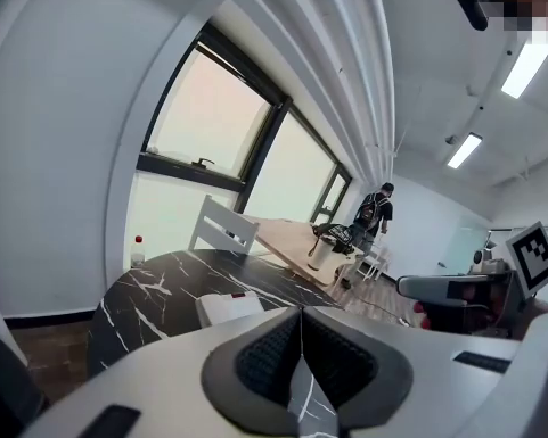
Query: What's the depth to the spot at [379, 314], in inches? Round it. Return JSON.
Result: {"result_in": 85}
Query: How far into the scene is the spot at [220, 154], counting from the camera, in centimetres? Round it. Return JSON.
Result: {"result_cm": 131}
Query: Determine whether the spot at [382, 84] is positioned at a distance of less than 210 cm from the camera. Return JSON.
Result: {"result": true}
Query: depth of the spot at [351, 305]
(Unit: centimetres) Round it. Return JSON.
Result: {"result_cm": 221}
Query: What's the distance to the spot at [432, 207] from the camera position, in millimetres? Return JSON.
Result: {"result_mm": 3064}
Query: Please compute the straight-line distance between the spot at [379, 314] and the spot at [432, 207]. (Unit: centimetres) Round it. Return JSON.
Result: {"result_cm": 291}
